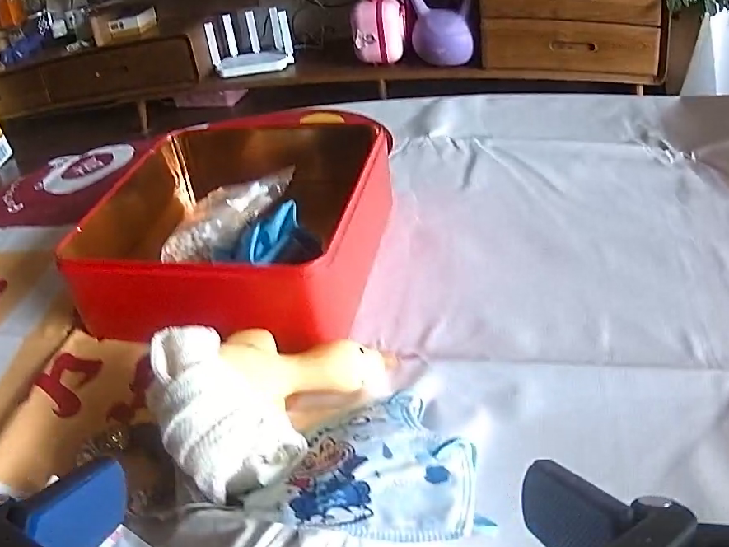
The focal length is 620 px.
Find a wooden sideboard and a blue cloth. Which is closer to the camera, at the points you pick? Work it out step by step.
Wooden sideboard: pixel (576, 14), depth: about 135.7 cm
Blue cloth: pixel (374, 474), depth: about 22.8 cm
Compare the depths: 22.8 < 135.7
Answer: blue cloth
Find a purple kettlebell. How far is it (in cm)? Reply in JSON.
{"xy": [443, 36], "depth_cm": 150.9}
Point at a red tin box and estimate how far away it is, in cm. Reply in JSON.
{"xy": [127, 296], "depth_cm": 34.8}
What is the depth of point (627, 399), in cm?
28.1
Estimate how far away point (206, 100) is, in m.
1.96
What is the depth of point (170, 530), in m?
0.26
